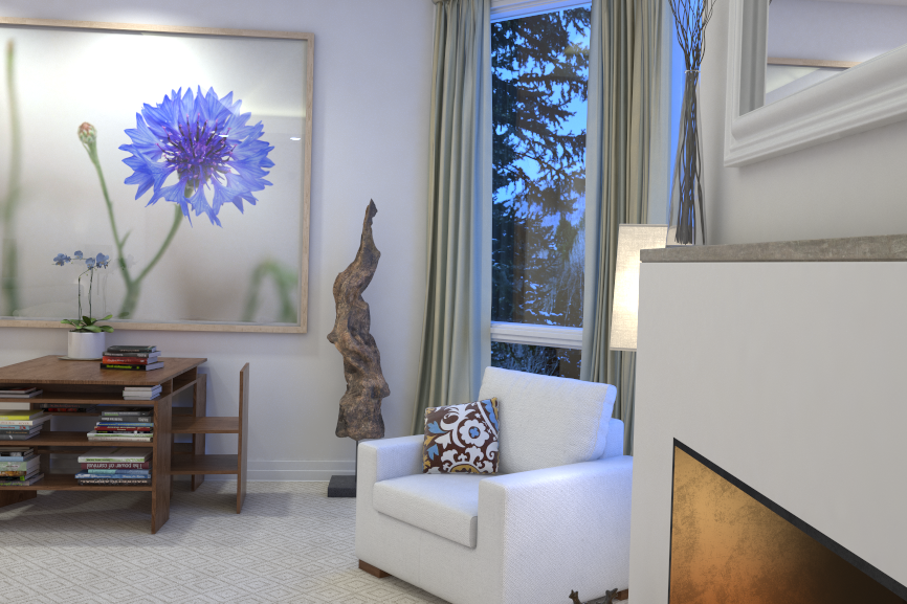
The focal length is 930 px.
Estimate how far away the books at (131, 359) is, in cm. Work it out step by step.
Opposite edges: (102, 360), (158, 358)
True size ≈ 24.3 cm
Apparent size = √((158 − 102)² + (360 − 358)²) = 56 px
Distance = focal length × true size / apparent size = 930 × 24.3 / 56 = 403.6 cm
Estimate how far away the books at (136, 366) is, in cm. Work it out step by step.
Opposite edges: (100, 367), (163, 365)
True size ≈ 27.4 cm
Apparent size = √((163 − 100)² + (367 − 365)²) = 63 px
Distance = focal length × true size / apparent size = 930 × 27.4 / 63 = 404.5 cm
